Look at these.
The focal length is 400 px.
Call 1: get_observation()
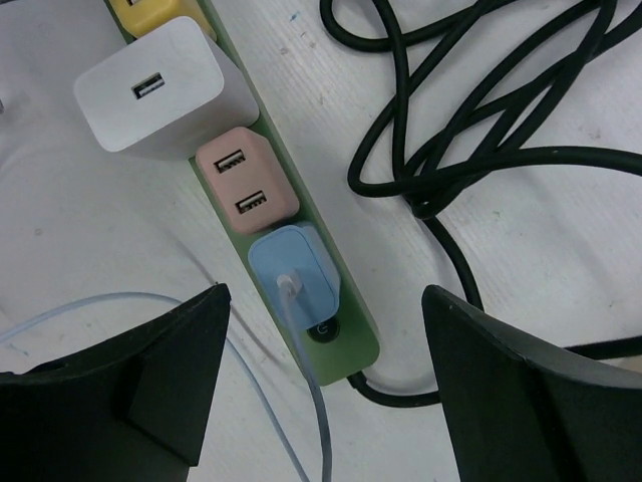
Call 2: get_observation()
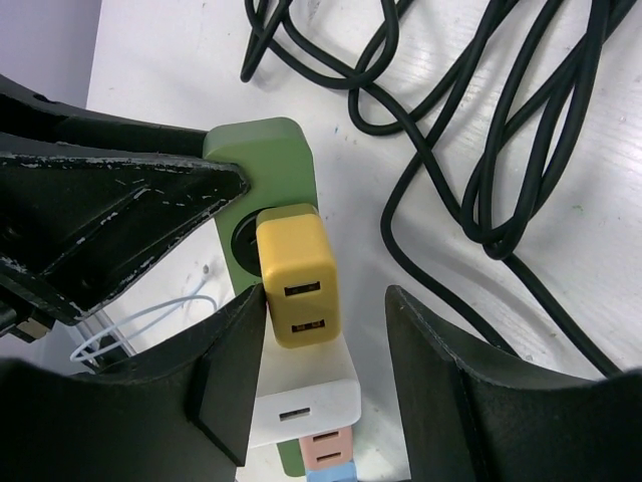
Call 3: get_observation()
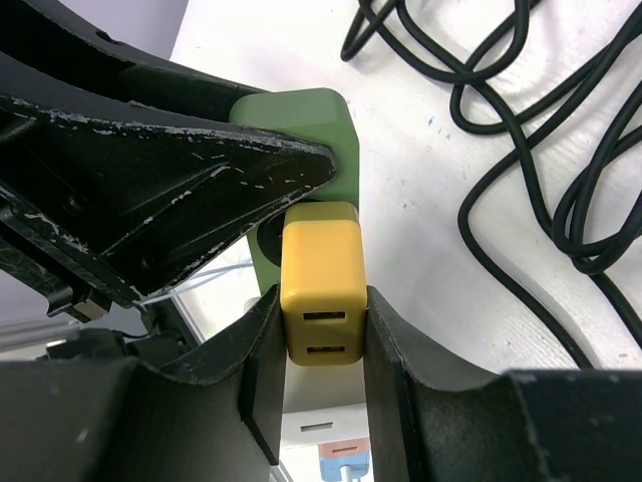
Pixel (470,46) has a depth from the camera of 26.1 centimetres.
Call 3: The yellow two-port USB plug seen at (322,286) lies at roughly 11.7 centimetres from the camera.
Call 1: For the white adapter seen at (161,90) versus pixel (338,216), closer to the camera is the white adapter seen at (161,90).
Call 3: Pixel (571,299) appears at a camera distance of 23.4 centimetres.
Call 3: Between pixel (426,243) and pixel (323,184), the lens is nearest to pixel (323,184).
